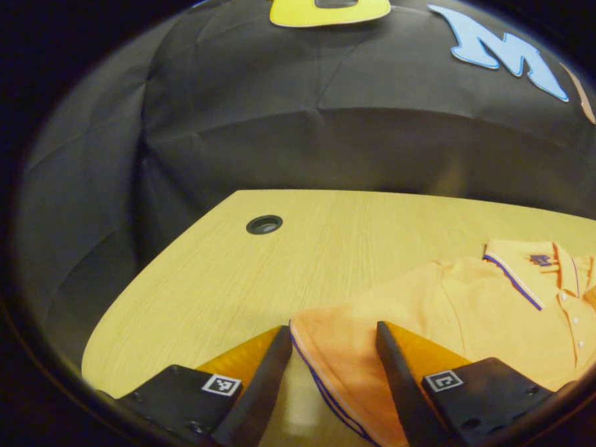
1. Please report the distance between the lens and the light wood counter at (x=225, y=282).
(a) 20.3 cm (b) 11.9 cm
(a) 20.3 cm
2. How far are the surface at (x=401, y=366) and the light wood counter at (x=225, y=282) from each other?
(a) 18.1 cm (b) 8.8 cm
(a) 18.1 cm
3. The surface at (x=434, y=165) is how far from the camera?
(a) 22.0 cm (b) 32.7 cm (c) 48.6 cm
(b) 32.7 cm
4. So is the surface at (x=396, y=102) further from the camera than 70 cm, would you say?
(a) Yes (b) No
(b) No
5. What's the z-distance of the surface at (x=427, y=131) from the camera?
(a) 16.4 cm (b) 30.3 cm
(b) 30.3 cm
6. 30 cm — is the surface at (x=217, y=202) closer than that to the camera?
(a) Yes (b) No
(b) No
